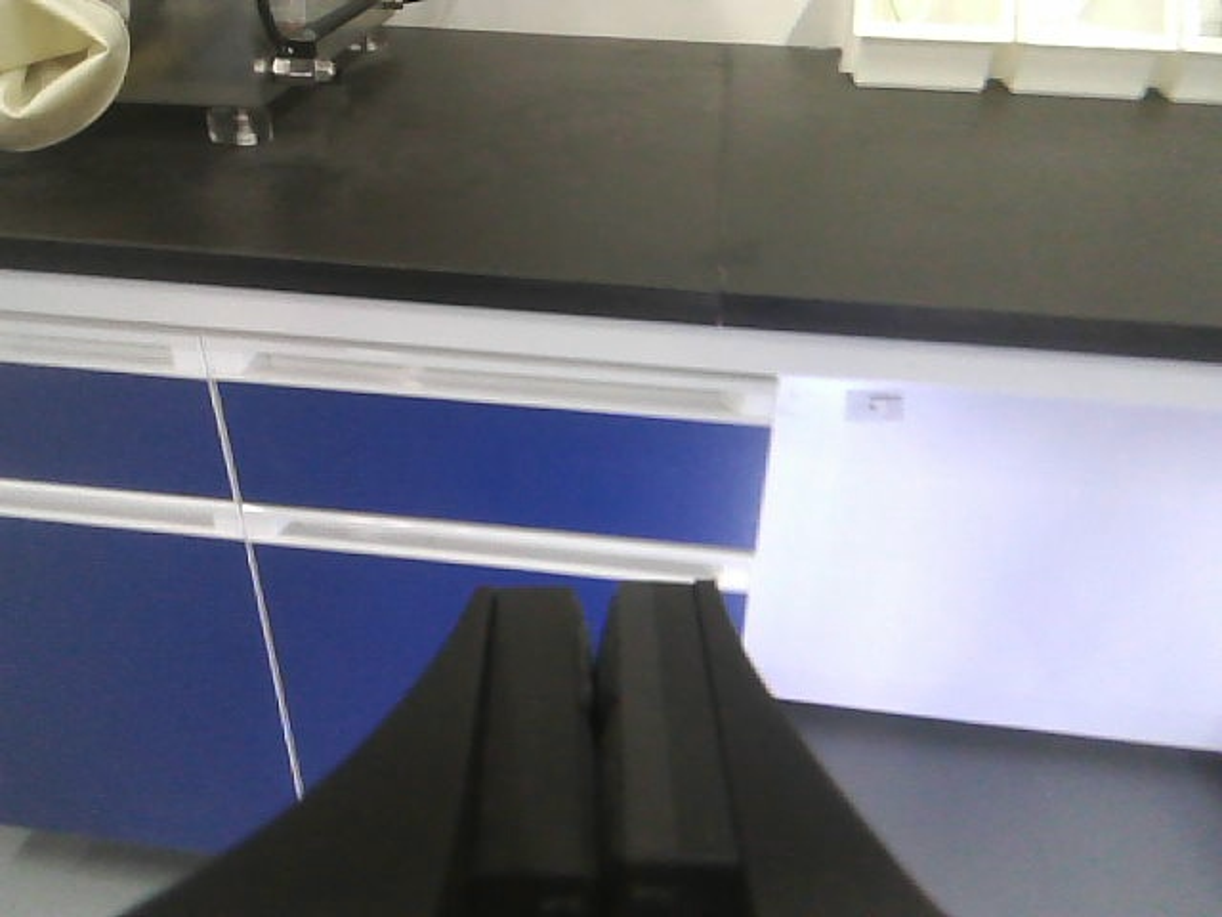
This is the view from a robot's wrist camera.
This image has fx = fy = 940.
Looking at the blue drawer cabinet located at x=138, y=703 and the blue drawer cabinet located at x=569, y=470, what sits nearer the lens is the blue drawer cabinet located at x=569, y=470.
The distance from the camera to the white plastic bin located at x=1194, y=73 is 95.2 cm.
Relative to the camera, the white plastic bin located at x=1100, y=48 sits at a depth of 95.1 cm.
